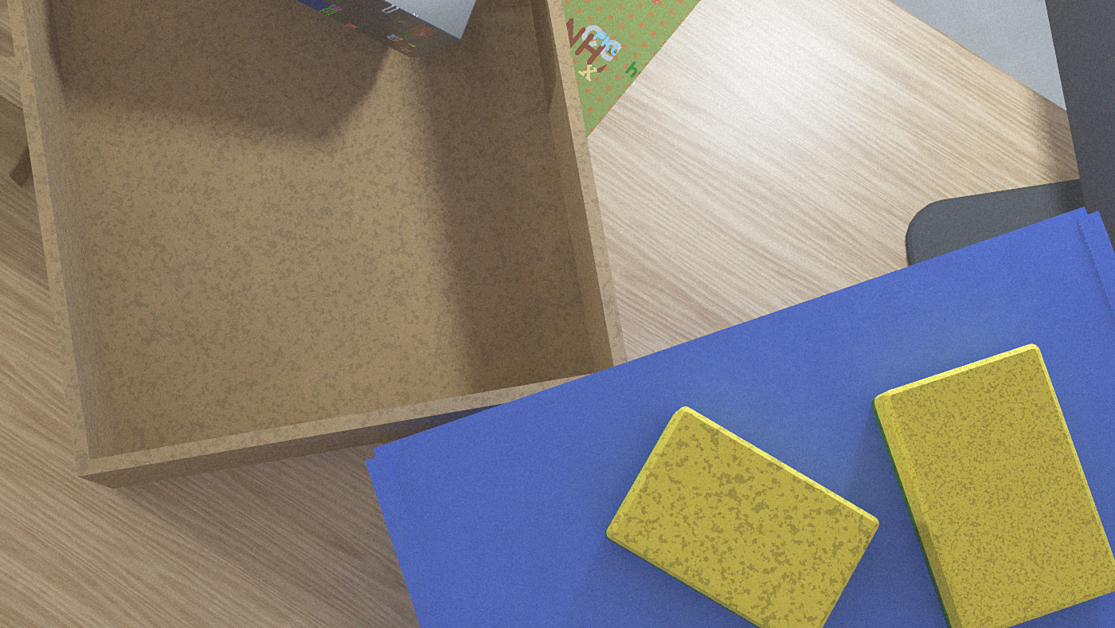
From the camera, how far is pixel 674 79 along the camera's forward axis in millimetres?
1284

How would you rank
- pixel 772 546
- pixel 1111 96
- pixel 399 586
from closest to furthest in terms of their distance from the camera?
1. pixel 772 546
2. pixel 1111 96
3. pixel 399 586

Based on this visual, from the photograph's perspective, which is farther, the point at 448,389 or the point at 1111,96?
the point at 448,389

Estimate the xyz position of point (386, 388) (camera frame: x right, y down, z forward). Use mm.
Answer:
(-102, 44, 1244)

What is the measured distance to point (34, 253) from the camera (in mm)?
1248

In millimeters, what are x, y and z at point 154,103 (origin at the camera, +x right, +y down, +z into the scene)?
(-242, -127, 1260)

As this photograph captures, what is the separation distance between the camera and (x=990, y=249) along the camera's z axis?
0.831m

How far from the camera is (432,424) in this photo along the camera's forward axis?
3.873ft

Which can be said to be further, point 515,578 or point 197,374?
point 197,374

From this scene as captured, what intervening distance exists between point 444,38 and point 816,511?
48.0cm

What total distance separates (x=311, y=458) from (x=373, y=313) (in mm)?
94

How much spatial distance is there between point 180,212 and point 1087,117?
529 mm

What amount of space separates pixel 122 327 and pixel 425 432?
48.0 centimetres

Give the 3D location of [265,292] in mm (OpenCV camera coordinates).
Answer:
(-174, -13, 1248)

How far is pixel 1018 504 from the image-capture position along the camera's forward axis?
0.790 metres

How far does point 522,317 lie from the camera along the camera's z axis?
1254 millimetres

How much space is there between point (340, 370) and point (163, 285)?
4.59 inches

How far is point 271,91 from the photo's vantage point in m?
1.265

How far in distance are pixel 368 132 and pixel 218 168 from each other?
0.092 m

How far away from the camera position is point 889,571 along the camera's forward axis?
31.94 inches

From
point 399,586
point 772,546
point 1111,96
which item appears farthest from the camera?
point 399,586

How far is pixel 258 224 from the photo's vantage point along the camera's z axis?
49.34 inches
